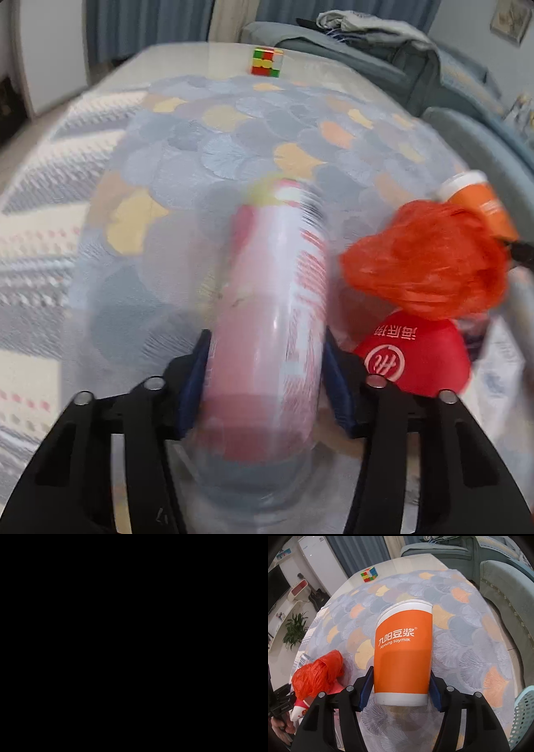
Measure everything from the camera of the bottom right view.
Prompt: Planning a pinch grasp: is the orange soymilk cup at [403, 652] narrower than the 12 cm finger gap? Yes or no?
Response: yes

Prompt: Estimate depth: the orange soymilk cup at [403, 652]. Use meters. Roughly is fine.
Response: 0.09 m

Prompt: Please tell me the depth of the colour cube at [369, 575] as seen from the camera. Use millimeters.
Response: 380 mm

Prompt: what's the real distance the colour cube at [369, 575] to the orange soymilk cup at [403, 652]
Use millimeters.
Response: 462 mm

